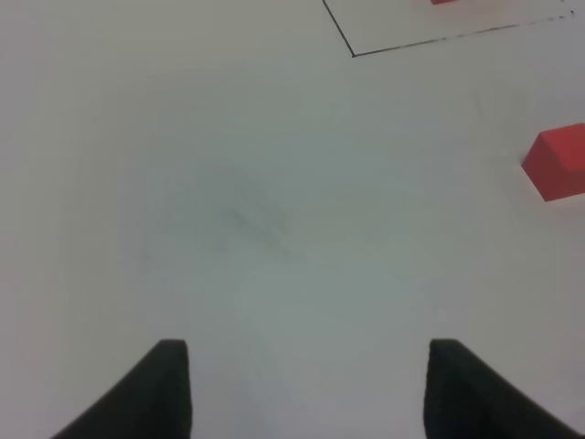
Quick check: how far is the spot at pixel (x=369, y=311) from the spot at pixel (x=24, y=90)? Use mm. ~361 millimeters
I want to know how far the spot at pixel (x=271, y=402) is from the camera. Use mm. ~342 millimeters
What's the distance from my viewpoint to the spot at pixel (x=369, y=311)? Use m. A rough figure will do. ~0.38 meters
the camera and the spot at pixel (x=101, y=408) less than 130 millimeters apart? yes
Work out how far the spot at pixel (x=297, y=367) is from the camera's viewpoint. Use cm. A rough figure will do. ~36 centimeters
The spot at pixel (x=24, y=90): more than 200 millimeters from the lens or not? yes
